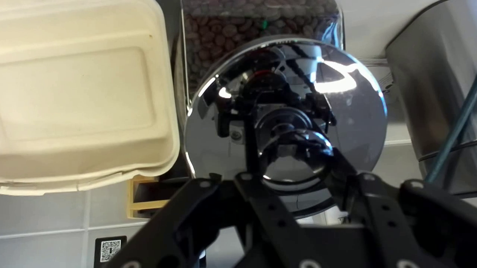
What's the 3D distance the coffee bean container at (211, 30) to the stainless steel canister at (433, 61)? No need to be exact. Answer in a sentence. I'd say 0.28 metres.
